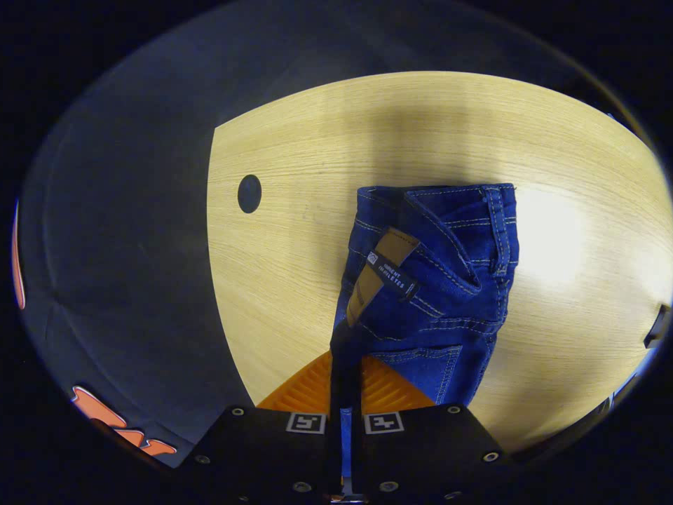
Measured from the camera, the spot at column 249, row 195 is 28.3 cm away.
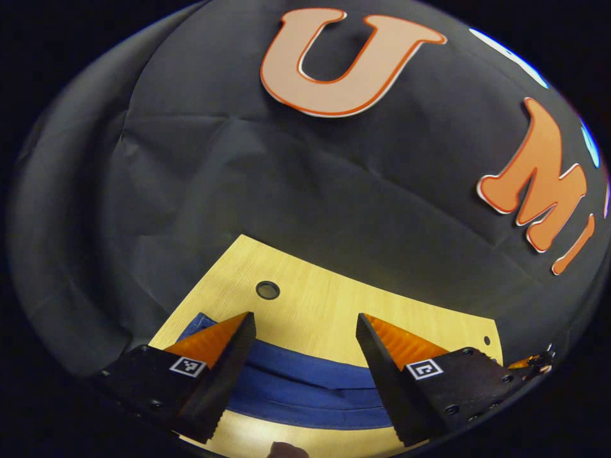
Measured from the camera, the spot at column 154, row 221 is 47.7 cm away.
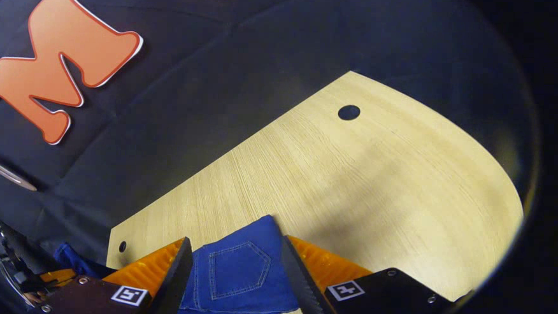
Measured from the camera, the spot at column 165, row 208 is 54.5 cm away.
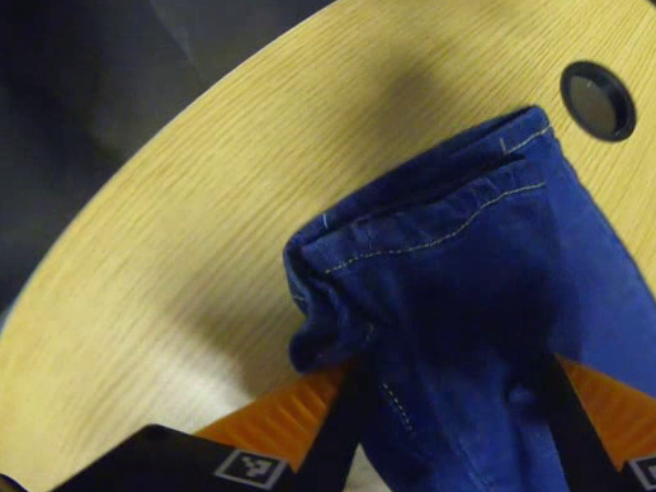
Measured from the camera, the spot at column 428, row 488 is 14.9 cm away.
